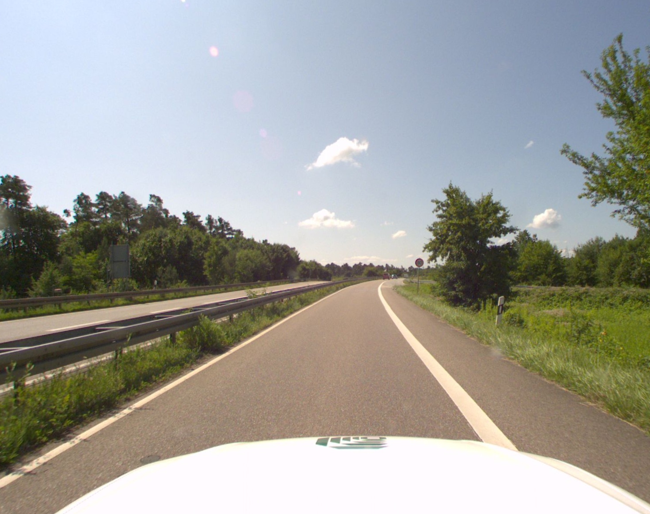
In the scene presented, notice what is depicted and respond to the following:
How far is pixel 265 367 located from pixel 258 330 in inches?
202

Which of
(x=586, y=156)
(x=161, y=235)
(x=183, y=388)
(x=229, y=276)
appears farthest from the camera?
(x=161, y=235)

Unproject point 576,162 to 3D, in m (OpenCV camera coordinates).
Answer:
(4.65, -1.72, 7.80)

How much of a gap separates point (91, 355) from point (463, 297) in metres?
17.6

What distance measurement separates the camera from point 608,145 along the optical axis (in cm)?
753

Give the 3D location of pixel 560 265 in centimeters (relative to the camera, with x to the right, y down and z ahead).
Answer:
(3347, 128, 5940)

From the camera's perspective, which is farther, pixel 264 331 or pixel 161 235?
pixel 161 235

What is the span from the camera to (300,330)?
1183cm

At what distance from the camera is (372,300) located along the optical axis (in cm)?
2553

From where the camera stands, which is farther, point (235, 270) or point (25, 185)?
point (25, 185)

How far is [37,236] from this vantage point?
7253 centimetres

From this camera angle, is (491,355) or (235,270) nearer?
(491,355)

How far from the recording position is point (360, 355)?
8.08 meters

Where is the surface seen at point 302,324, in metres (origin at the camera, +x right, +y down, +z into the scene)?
(-0.66, 2.08, 13.40)

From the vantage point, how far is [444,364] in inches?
279

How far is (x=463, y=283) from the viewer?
2045cm

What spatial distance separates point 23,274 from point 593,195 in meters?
76.0

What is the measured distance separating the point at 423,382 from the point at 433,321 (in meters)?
7.94

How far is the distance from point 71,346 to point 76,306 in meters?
17.6

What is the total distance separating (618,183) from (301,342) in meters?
6.95

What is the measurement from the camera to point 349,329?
11.9 metres

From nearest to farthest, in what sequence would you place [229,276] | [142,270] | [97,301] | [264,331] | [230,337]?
[230,337], [264,331], [97,301], [229,276], [142,270]

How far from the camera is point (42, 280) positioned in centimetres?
5941
